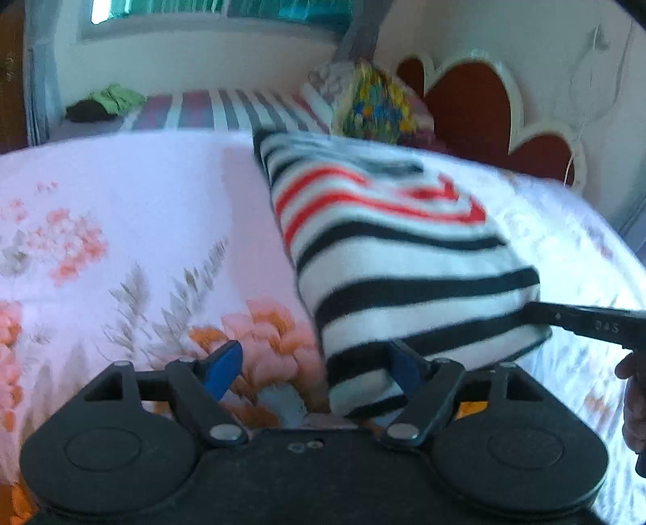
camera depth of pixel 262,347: 16.7 centimetres
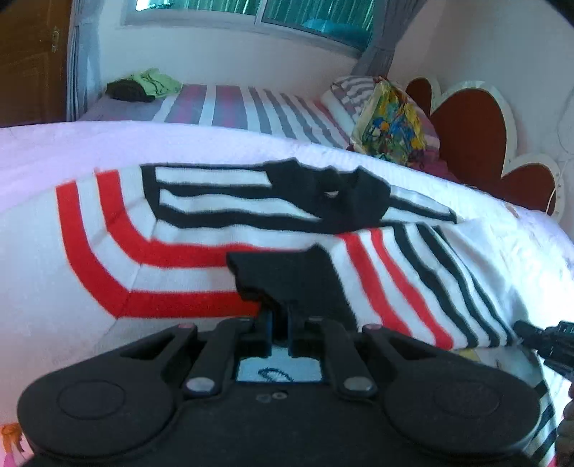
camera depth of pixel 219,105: 108.1 centimetres
